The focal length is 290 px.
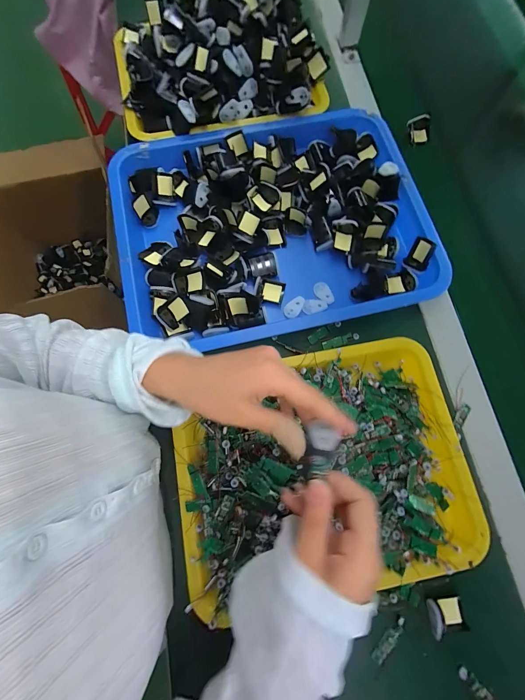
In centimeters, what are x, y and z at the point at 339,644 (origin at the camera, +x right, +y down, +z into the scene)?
(4.3, 16.3, 16.2)

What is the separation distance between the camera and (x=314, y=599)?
162 millimetres

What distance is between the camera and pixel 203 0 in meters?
0.428

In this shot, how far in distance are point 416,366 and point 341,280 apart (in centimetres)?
15.7

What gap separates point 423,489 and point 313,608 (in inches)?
9.46

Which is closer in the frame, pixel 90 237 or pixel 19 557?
pixel 19 557

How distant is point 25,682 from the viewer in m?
0.145

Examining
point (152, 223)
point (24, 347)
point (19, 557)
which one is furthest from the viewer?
point (152, 223)

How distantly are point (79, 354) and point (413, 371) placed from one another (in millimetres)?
383

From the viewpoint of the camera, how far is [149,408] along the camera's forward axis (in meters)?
0.252

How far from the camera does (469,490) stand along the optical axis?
1.094ft

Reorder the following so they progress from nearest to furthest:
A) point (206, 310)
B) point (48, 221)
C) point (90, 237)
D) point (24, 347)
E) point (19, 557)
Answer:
point (19, 557), point (24, 347), point (206, 310), point (48, 221), point (90, 237)

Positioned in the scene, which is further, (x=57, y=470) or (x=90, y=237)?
(x=90, y=237)

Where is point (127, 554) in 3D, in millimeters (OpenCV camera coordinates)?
(-97, 148, 211)

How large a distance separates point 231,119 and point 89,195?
2.454 feet

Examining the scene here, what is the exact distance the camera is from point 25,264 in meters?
1.057

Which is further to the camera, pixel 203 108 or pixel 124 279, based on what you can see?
pixel 203 108

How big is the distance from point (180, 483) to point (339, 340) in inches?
10.55

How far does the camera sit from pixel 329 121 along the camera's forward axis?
45.6 centimetres

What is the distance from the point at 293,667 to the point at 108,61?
1320 millimetres

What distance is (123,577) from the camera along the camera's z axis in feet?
0.665

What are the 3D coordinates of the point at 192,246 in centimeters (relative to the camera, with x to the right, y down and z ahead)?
(-9.8, -14.5, 40.4)

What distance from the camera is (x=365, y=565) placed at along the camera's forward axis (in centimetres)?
17.2
